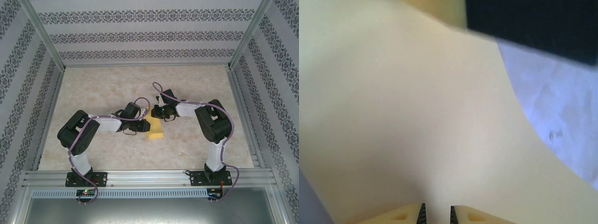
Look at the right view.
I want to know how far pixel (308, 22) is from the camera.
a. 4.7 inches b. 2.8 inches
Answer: b
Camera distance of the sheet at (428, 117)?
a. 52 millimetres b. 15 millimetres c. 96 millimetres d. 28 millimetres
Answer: c
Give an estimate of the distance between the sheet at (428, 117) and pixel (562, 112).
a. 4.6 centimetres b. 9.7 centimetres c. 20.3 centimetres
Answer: b
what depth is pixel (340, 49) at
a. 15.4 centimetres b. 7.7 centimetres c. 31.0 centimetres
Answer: b
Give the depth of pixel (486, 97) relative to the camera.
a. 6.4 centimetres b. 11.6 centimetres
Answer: b
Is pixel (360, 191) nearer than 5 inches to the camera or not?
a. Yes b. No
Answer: a
